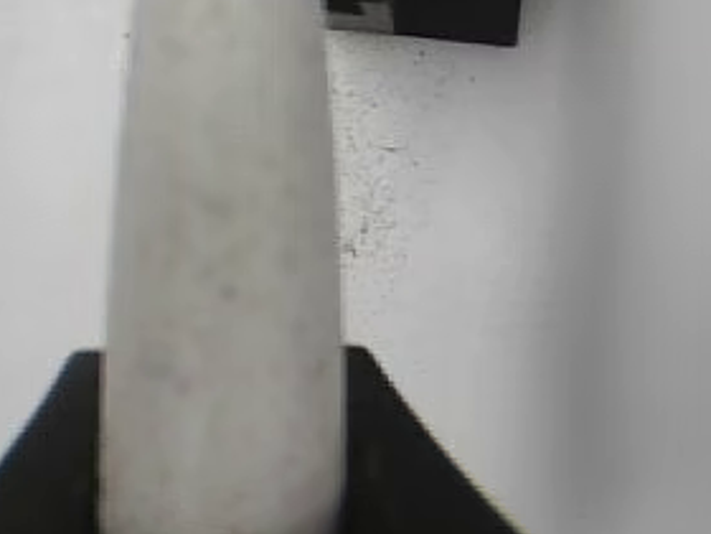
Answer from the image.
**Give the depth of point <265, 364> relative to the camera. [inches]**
3.4 inches.

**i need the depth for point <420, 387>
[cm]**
32.8 centimetres.

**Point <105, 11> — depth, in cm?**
31.9 centimetres.

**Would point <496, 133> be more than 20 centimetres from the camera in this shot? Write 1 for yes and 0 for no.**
1

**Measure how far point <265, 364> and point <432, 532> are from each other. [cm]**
1.6 centimetres.

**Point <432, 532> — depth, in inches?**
3.4 inches.

